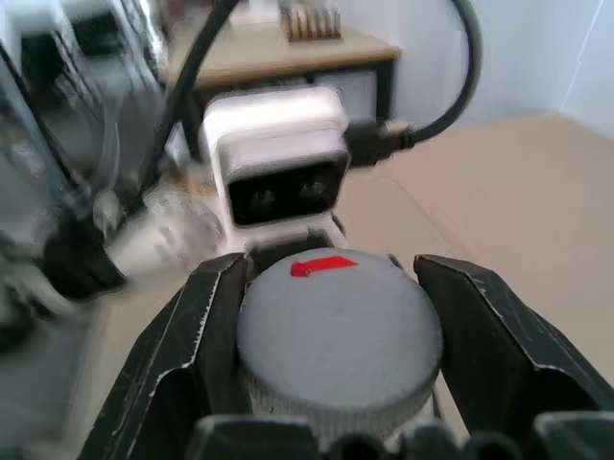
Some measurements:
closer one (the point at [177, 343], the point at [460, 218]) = The point at [177, 343].
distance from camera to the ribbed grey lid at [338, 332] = 82 millimeters.
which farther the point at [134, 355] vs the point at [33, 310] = The point at [33, 310].
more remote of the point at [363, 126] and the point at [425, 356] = The point at [363, 126].
